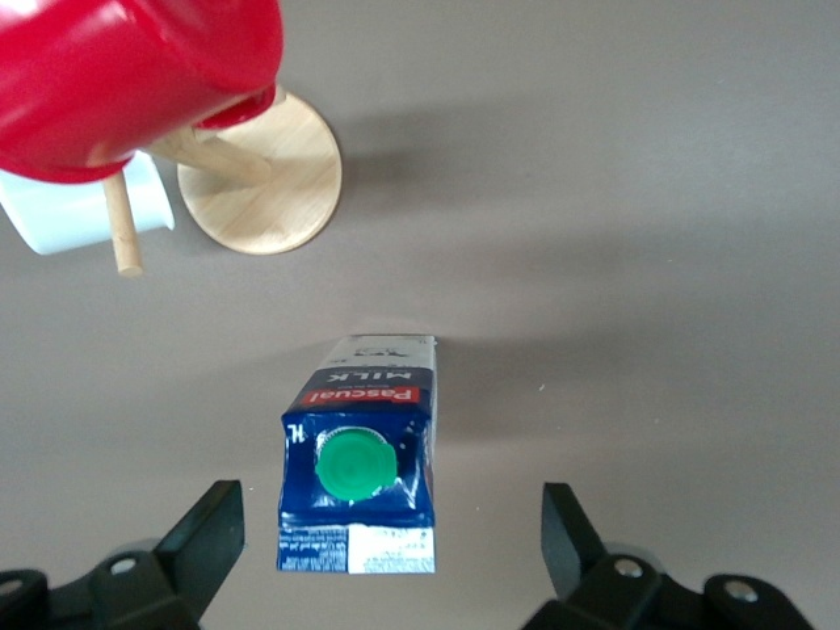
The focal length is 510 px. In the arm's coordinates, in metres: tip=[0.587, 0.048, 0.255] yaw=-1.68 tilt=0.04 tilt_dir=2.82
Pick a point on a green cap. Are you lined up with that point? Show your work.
Green cap: at (357, 462)
Going straight down, the gripper lands at: (402, 438)
Offset right in the image ~ -0.020 m
Offset up in the image ~ -0.008 m
Image right, in the arm's axes = (cos(yaw), sin(yaw)) = (cos(-1.68), sin(-1.68)) = (-0.109, -0.994)
Image up, in the arm's axes = (-sin(yaw), cos(yaw)) = (0.994, -0.109)
Move = offset right * image right + offset up * image up = -0.020 * (-0.109, -0.994) + (-0.008) * (0.994, -0.109) = (-0.006, 0.021) m
New position = tip + move = (0.587, 0.048) + (-0.006, 0.021) = (0.581, 0.069) m
Distance to move = sqrt((-0.006)**2 + 0.021**2) = 0.022 m
Lined up (within 0.02 m)? 0.022 >= 0.02, so no
